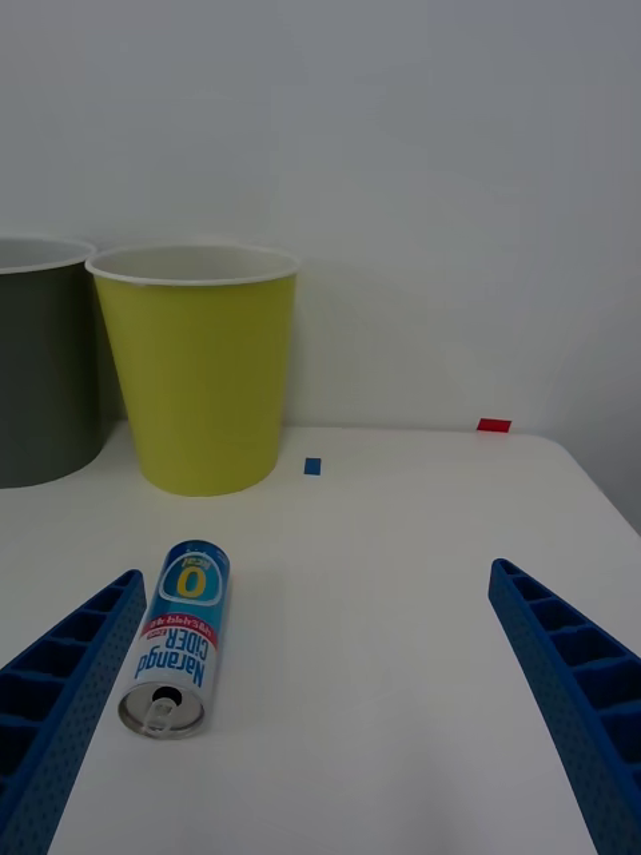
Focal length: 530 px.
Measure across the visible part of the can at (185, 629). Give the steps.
Physical size ≈ 13.6 cm
Endpoints: (154, 736), (210, 544)
Size in pixels = √((210 − 154)² + (736 − 544)²) = 200 px
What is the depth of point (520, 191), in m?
0.577
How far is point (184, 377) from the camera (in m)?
0.479
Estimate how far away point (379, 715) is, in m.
0.344
